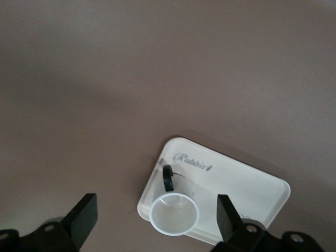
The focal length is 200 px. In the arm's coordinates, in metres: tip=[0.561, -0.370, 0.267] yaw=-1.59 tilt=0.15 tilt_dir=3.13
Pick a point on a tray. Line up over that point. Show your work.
Tray: at (247, 183)
Spot straight below the gripper: (164, 127)
Offset right in the picture ~ 0.185 m
Offset up in the picture ~ -0.136 m
Picture right, in the arm's axes = (cos(yaw), sin(yaw)) = (cos(-1.59), sin(-1.59)) = (-0.019, -1.000)
Picture up, in the arm's axes = (-sin(yaw), cos(yaw)) = (1.000, -0.019)
Move = offset right * picture right + offset up * picture up = 0.185 * (-0.019, -1.000) + (-0.136) * (1.000, -0.019) = (-0.140, -0.182) m
Target = tip + move = (0.561, -0.370) + (-0.140, -0.182) = (0.421, -0.552) m
Distance to move = sqrt((-0.140)**2 + (-0.182)**2) = 0.230 m
Lined up already (within 0.02 m)? 0.230 >= 0.02, so no
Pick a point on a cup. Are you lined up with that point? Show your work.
Cup: at (174, 212)
Spot straight below the gripper: (164, 127)
Offset right in the picture ~ 0.018 m
Offset up in the picture ~ -0.202 m
Picture right, in the arm's axes = (cos(yaw), sin(yaw)) = (cos(-1.59), sin(-1.59)) = (-0.019, -1.000)
Picture up, in the arm's axes = (-sin(yaw), cos(yaw)) = (1.000, -0.019)
Move = offset right * picture right + offset up * picture up = 0.018 * (-0.019, -1.000) + (-0.202) * (1.000, -0.019) = (-0.202, -0.014) m
Target = tip + move = (0.561, -0.370) + (-0.202, -0.014) = (0.359, -0.384) m
Distance to move = sqrt((-0.202)**2 + (-0.014)**2) = 0.202 m
Lined up (within 0.02 m)? 0.202 >= 0.02, so no
